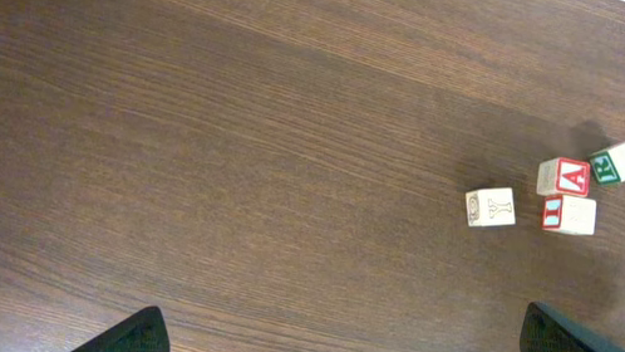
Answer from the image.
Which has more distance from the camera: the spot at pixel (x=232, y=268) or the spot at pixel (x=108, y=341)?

the spot at pixel (x=232, y=268)

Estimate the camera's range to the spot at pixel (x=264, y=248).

0.356 metres

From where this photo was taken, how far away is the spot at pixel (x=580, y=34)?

0.387 metres

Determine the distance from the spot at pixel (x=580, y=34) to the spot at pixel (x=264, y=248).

0.373 metres

